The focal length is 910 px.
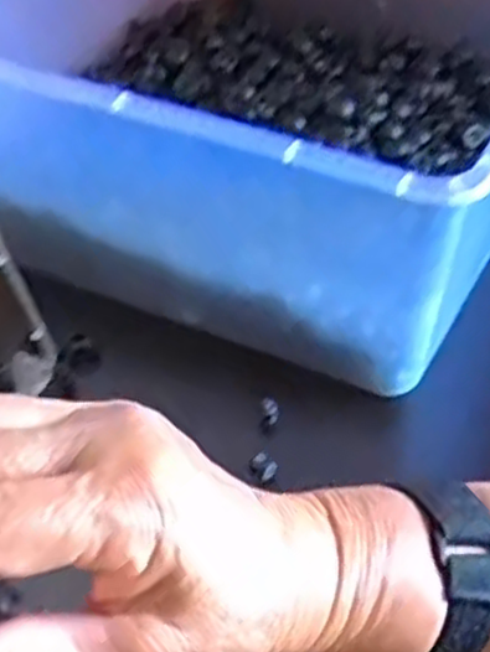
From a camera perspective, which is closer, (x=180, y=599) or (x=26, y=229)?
(x=180, y=599)

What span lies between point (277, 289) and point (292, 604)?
0.202m

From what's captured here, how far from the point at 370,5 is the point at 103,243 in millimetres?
259

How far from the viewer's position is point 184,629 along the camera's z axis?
0.747ft

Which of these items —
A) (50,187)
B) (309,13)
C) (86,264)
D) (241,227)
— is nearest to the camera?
(241,227)

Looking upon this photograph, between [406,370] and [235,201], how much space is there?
0.119 m

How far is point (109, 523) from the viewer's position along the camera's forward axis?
0.704 ft

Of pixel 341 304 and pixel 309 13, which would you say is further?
pixel 309 13

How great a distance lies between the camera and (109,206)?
0.444 meters

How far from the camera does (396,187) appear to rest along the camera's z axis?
0.335 meters

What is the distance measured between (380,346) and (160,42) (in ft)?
0.859

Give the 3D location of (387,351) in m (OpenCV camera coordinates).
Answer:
(0.067, 0.013, 0.431)

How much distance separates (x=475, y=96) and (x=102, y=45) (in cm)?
22.7

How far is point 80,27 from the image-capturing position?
1.868ft

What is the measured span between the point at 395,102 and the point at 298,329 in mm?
179

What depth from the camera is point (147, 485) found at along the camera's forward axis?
8.67 inches

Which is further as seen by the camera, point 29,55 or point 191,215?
point 29,55

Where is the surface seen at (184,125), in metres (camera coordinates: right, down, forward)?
(-0.023, -0.076, 0.370)

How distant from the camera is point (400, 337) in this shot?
0.422m

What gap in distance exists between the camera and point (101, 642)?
8.82 inches

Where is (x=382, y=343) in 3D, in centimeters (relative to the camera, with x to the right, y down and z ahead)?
(6.4, 0.9, 42.8)

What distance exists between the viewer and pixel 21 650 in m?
0.220

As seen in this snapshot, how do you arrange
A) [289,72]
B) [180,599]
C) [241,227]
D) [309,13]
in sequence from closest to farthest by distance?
[180,599]
[241,227]
[289,72]
[309,13]
